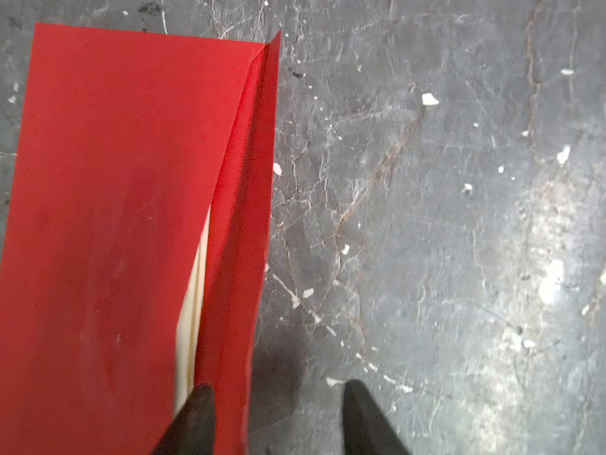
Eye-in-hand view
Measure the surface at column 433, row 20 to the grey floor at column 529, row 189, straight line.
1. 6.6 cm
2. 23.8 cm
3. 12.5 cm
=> 1
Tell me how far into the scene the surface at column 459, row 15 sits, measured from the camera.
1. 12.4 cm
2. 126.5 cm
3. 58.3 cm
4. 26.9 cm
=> 1
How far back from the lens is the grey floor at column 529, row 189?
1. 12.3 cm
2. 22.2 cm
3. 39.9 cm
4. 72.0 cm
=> 1
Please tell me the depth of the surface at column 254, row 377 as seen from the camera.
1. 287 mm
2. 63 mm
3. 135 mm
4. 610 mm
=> 3
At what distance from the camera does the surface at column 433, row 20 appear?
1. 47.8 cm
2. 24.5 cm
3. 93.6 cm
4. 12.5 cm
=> 4
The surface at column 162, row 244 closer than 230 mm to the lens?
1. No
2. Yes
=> 2
